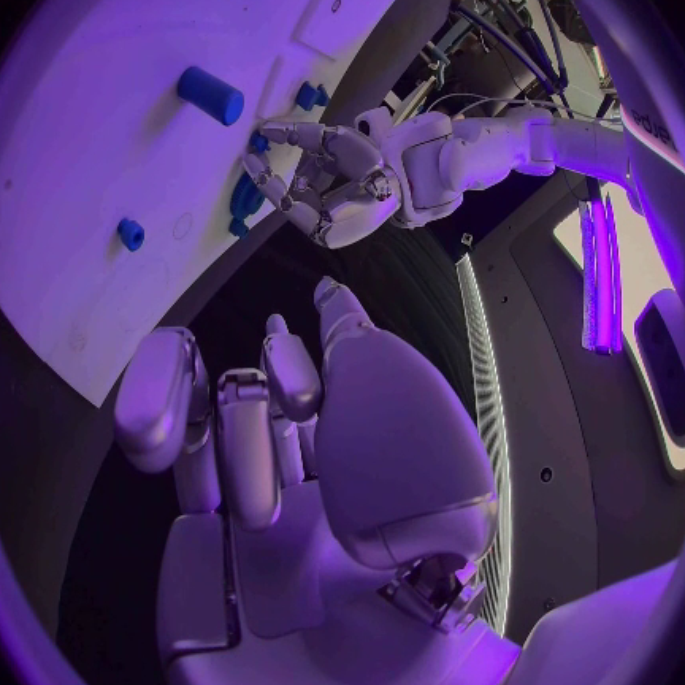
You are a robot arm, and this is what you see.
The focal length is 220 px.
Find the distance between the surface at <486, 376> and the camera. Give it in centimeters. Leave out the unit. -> 182.3
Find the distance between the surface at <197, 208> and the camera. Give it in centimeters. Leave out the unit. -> 15.7
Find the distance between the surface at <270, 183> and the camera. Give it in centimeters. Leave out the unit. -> 18.0
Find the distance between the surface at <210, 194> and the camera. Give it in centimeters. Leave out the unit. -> 16.3
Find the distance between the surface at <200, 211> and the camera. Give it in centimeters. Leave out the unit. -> 16.4
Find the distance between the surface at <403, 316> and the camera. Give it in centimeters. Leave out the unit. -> 136.0
